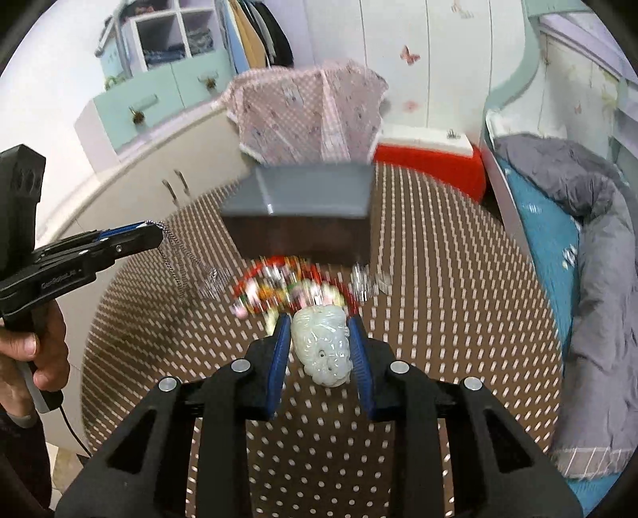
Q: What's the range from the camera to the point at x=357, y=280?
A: about 21.9 cm
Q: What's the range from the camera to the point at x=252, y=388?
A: about 7.0 cm
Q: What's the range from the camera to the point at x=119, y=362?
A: about 18.6 cm
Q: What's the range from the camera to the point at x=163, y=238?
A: about 16.4 cm
